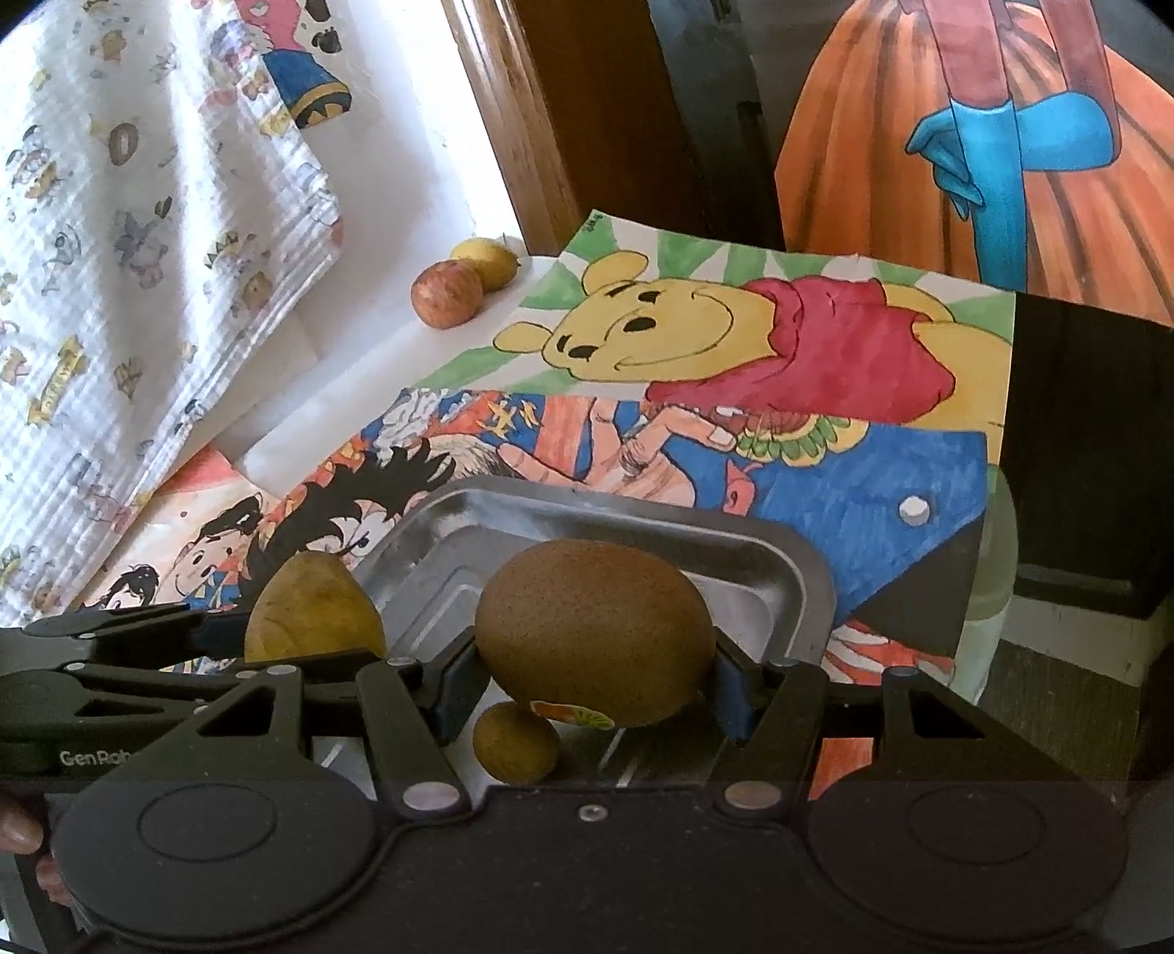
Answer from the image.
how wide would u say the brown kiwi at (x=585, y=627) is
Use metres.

0.055 metres

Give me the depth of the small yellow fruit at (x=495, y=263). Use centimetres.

48.3 centimetres

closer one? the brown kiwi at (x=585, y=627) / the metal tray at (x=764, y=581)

The brown kiwi

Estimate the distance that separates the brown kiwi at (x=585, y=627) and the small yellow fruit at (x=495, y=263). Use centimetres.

46.0 centimetres

